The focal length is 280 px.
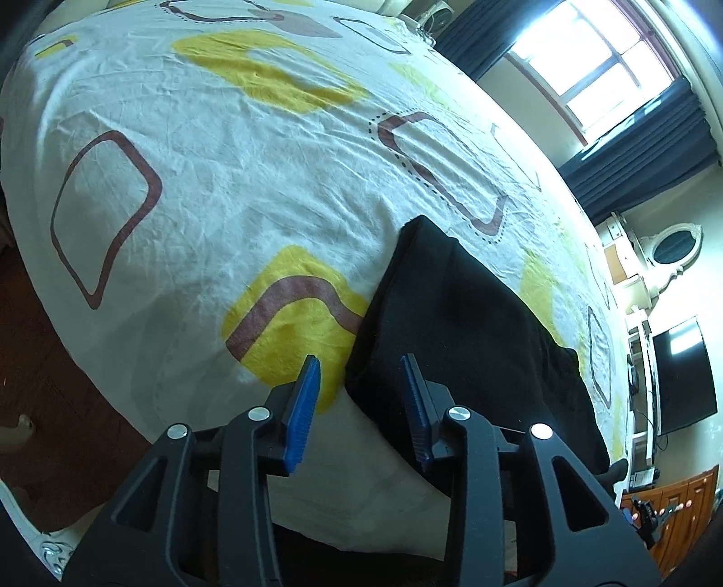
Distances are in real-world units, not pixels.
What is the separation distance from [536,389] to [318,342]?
200 mm

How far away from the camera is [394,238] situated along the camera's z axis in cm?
21.4

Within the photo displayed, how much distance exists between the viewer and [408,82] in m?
0.43

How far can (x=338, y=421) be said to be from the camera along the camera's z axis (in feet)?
0.46

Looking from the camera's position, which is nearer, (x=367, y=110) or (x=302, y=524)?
(x=302, y=524)

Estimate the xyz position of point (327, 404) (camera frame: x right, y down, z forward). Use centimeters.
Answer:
(-1.8, 6.0, 14.0)

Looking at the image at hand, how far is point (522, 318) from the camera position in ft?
0.74

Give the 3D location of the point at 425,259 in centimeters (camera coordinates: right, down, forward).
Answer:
(4.4, -2.3, 18.7)

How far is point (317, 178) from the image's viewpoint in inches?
7.88

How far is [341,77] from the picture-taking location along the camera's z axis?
30.3 centimetres

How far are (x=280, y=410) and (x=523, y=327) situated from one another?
22.5 centimetres

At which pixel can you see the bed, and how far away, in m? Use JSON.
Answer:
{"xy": [190, 190], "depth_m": 0.140}

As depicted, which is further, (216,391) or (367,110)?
(367,110)

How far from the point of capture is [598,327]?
0.50 meters

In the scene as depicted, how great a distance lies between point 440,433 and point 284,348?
3.76 inches

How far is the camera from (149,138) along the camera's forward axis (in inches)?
5.20

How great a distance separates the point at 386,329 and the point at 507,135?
35.70 inches

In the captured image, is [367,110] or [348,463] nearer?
[348,463]

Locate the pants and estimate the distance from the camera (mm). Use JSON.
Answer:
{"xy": [470, 325], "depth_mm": 189}
